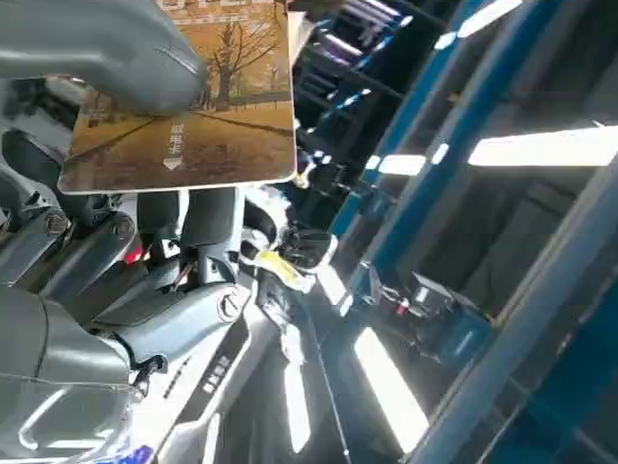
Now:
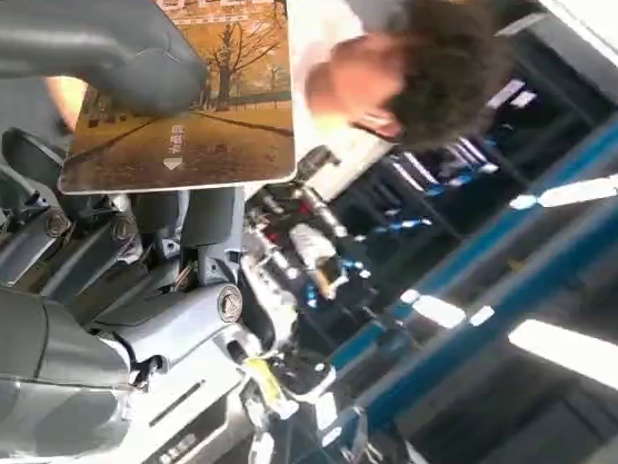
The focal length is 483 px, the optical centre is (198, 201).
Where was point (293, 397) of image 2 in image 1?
[307, 272]
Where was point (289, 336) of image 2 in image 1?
[287, 222]
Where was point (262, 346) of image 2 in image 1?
[267, 238]
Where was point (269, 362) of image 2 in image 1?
[277, 250]
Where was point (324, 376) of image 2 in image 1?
[328, 245]
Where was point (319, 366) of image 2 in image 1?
[321, 238]
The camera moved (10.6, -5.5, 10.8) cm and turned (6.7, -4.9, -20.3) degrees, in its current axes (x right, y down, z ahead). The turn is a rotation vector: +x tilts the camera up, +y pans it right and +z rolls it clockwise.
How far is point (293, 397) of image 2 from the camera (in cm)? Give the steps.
Match in image 1: (307, 272)
Lens distortion: small
With the camera's turn undone = (307, 272) rotated by (-6.7, 4.9, 20.3) degrees = (311, 375)
Shift in y = 375 - 397 = -22 px
Pixels from centre = 375 - 201 = 174 px
Depth = (focal length * move down - pixels from centre * move ahead) / shift = (483 * (-5.5) - 174 * 10.8) / (-22) = (-2656.5 - 1879.2) / (-22) = -4535.7 / (-22) = 206.2 cm
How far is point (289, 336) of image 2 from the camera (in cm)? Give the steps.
Match in image 1: (287, 222)
Lens distortion: small
With the camera's turn undone = (287, 222) rotated by (-6.7, 4.9, 20.3) degrees = (308, 317)
Shift in x = 308 - 289 = 19 px
Pixels from centre = 308 - 198 = 110 px
Depth = (focal length * move right - pixels from centre * move ahead) / shift = (483 * 10.6 - 110 * 10.8) / 19 = (5119.8 - 1188) / 19 = 3931.8 / 19 = 206.9 cm
